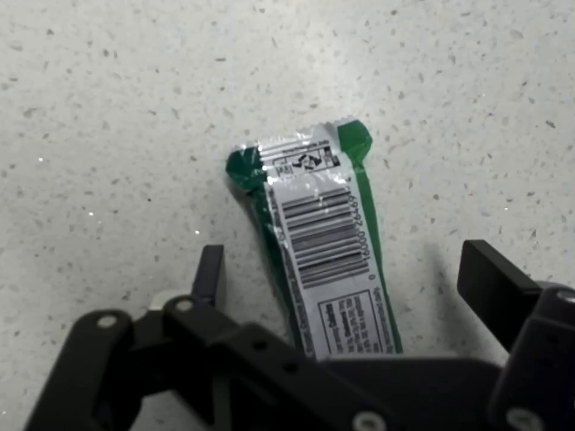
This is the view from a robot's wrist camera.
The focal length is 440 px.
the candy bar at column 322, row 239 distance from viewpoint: 15.3 cm
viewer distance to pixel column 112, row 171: 16.5 cm
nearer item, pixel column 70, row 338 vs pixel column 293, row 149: pixel column 70, row 338
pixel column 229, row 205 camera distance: 17.2 cm
